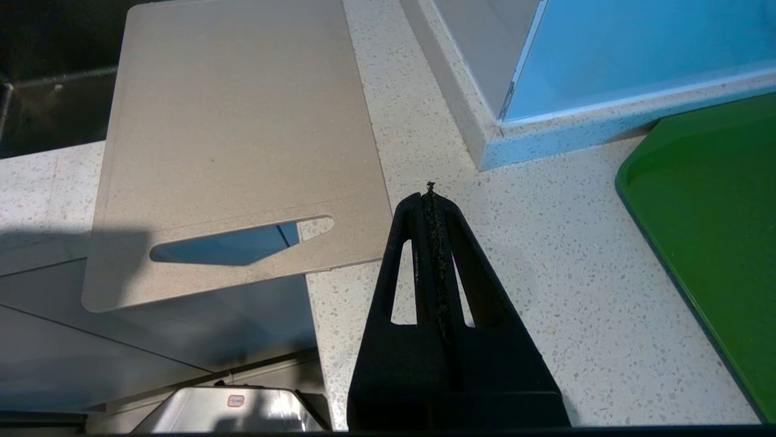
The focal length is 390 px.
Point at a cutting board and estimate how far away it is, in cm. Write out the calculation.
Location: (236, 139)
Endpoints: (103, 162), (367, 113)
Apparent size = sqrt((367 - 103)^2 + (162 - 113)^2) = 269 px
Real size: about 25.1 cm
Depth = focal length * real size / apparent size = 390 * 25.1 / 269 = 36.4 cm
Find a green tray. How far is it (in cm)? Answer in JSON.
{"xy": [715, 230], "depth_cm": 33.2}
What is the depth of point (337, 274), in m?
0.32
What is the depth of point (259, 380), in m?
1.11
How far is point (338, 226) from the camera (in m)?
0.33
